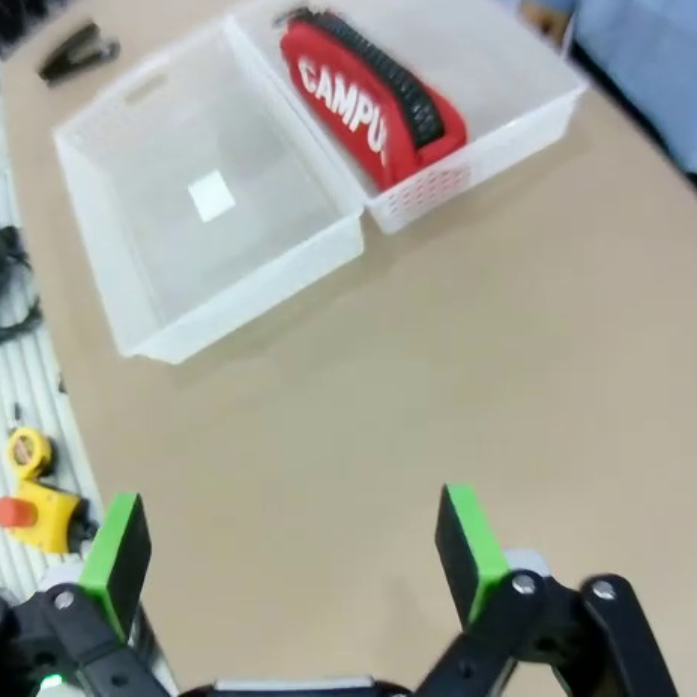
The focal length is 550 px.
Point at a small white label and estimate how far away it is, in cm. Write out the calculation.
Location: (212, 197)
Edges: (195, 204), (227, 187)
Apparent span = √((227 - 195)² + (204 - 187)²) = 36 px
True span ≈ 3.5 cm
Distance from the camera = focal length × true span / apparent span = 550 × 3.5 / 36 = 53.5 cm
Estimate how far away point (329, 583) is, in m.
0.38
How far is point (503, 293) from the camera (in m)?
0.40
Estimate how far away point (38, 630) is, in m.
0.09
